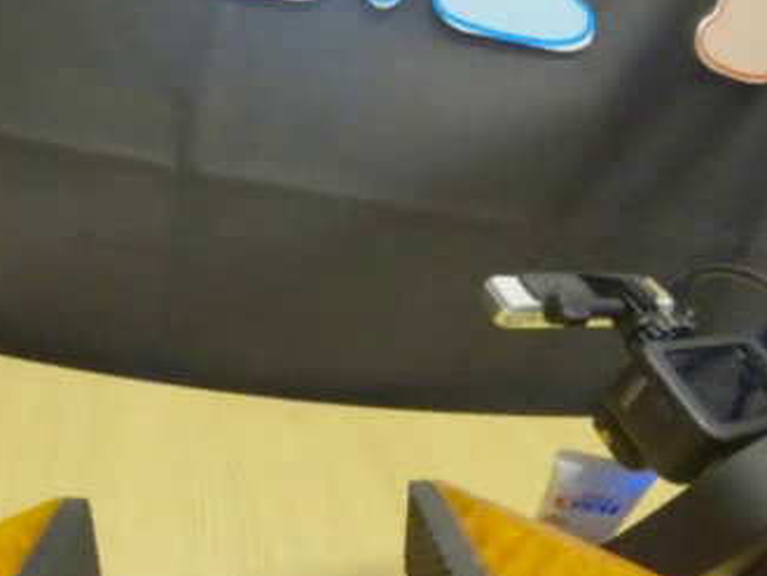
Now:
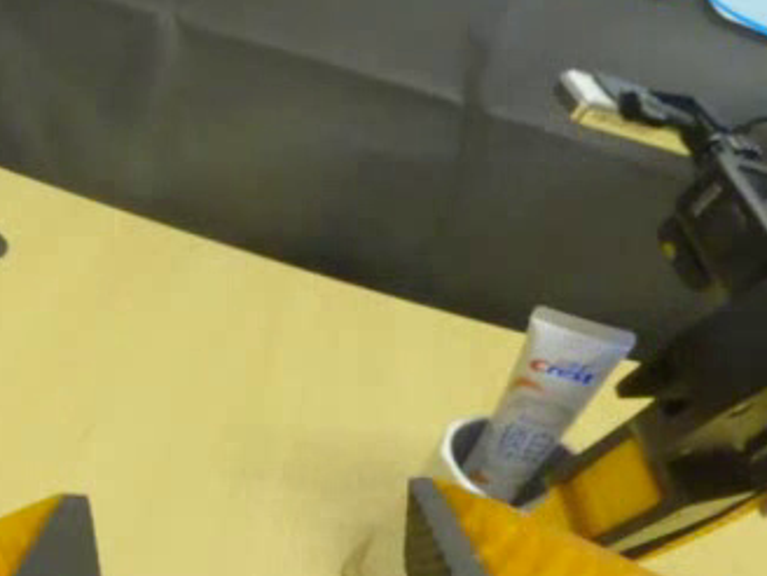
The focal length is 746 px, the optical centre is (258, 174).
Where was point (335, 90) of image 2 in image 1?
[38, 165]
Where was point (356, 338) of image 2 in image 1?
[82, 435]
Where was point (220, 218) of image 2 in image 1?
out of view
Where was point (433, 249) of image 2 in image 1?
[175, 324]
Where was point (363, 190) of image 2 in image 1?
[86, 270]
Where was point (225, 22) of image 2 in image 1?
out of view
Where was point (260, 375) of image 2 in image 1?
out of view
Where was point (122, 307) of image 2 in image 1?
out of view
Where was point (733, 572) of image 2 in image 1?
out of view
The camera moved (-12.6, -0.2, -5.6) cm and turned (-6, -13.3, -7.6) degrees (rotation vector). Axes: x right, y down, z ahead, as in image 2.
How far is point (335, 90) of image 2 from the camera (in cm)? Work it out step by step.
Match in image 1: (38, 165)
Lens distortion: too large to triangulate
Depth ≈ 81.5 cm
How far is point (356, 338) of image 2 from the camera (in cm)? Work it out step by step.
Match in image 1: (82, 435)
Lens distortion: too large to triangulate
Depth ≈ 67.3 cm
